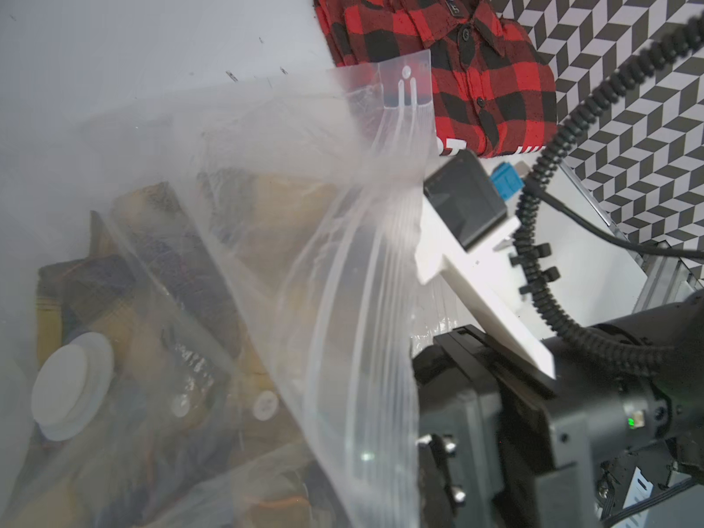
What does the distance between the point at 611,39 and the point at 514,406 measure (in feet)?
1.62

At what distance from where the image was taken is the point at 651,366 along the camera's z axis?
0.09 meters

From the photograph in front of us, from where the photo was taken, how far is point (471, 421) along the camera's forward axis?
0.10m

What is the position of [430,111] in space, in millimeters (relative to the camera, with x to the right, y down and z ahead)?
(90, -158, 326)

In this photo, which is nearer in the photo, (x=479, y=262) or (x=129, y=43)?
(x=479, y=262)

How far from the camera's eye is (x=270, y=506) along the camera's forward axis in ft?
0.24

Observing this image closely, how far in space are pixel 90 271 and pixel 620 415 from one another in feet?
1.12

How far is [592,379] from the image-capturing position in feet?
0.36

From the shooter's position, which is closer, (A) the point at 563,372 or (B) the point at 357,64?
(A) the point at 563,372

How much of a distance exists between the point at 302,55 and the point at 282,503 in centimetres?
38.8

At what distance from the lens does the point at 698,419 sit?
0.11 meters

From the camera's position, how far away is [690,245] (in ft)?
1.34

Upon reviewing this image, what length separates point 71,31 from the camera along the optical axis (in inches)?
11.78

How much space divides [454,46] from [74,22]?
1.233 feet

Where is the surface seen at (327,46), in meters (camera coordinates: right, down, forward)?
(-0.025, -0.236, 0.357)

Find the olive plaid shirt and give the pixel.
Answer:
[155, 274]

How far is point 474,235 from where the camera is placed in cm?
11.1

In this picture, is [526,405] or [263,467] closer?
[526,405]
